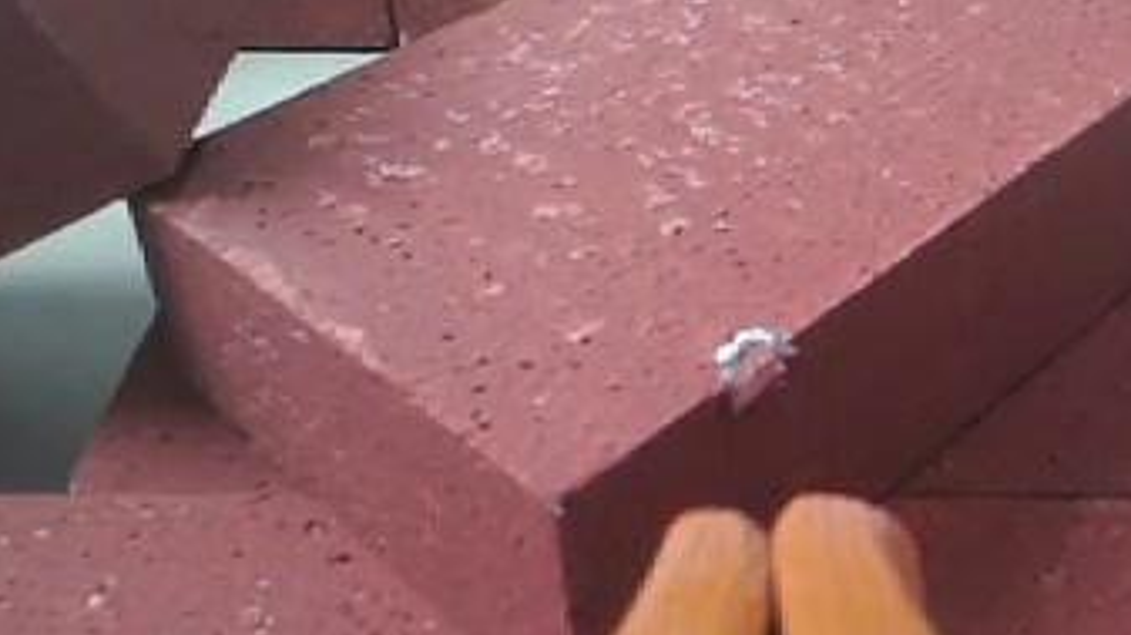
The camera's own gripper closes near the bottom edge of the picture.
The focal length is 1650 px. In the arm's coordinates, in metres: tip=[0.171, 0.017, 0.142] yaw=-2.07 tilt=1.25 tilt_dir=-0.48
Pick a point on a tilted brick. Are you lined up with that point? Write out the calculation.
Tilted brick: at (793, 129)
Going straight down, the gripper lands: below the picture
Gap right in the picture: about 0.000 m
Gap up in the picture: about 0.165 m
Picture right, in the arm's axes = (cos(yaw), sin(yaw)) = (cos(-2.07), sin(-2.07)) = (-0.479, -0.878)
Picture up, in the arm's axes = (-sin(yaw), cos(yaw)) = (0.878, -0.479)
Move = gap right * picture right + gap up * picture up = 0.000 * (-0.479, -0.878) + 0.165 * (0.878, -0.479) = (0.145, -0.079) m
Target = tip + move = (0.171, 0.017) + (0.145, -0.079) = (0.316, -0.062) m
Distance to move = sqrt(0.145^2 + (-0.079)^2) = 0.165 m
Lined up (within 0.02 m)? 0.165 >= 0.02, so no
